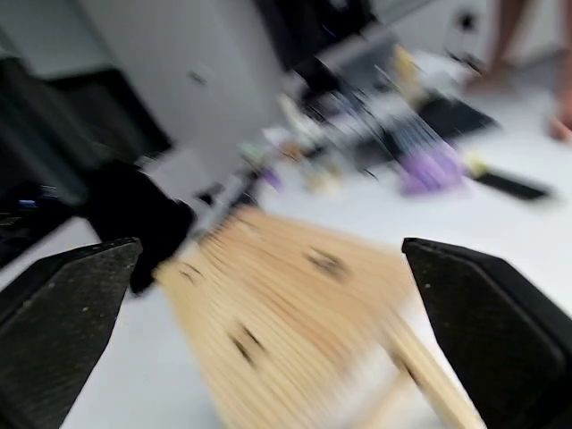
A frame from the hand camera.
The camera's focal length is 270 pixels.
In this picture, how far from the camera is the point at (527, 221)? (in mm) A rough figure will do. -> 408 mm
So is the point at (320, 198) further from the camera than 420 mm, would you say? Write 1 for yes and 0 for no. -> 1
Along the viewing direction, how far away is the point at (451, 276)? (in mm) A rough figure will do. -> 71 mm
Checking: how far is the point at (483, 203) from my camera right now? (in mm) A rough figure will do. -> 478 mm
